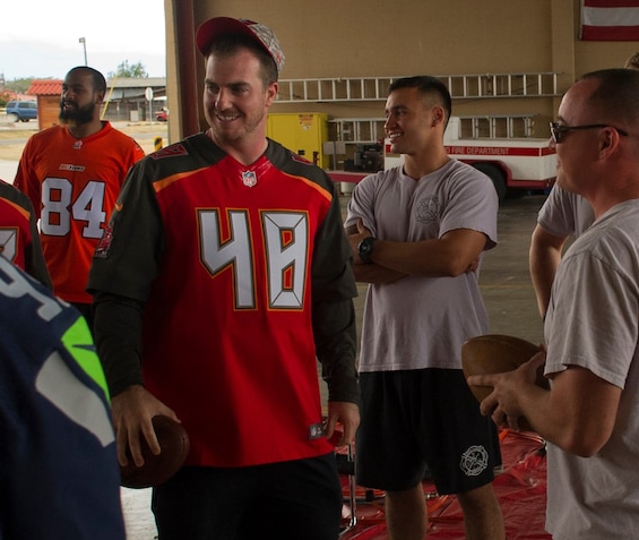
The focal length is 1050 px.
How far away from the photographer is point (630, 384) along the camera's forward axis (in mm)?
2356

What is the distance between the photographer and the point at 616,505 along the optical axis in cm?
239

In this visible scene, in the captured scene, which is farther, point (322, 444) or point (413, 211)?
point (413, 211)

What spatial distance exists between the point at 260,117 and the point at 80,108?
12.4 feet

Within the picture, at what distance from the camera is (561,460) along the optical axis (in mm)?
2516

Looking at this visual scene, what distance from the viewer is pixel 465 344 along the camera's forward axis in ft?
10.1

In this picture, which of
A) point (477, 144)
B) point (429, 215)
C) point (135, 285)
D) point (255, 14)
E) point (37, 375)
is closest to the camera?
point (37, 375)

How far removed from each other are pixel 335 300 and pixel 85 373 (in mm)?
2261

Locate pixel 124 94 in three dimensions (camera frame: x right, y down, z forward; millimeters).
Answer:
(-6152, -5539, 33474)

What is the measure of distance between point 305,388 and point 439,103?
1547 mm

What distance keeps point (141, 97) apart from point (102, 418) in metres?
32.3

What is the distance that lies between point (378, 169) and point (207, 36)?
56.8 ft

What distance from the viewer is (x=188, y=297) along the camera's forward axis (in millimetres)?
3110

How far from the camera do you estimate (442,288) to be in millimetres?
4101

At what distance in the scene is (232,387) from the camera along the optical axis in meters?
3.10

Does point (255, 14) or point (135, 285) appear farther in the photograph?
point (255, 14)

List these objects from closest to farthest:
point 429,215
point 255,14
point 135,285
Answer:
point 135,285
point 429,215
point 255,14

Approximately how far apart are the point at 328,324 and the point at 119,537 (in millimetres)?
2226

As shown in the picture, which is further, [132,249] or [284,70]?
[284,70]

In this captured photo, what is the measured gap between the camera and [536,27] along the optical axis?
2244 centimetres

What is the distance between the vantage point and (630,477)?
94.0 inches

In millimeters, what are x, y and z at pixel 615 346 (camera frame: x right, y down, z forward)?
(642, 167, 2277)

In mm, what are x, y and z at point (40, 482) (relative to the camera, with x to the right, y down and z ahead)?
(-322, 245, 1208)
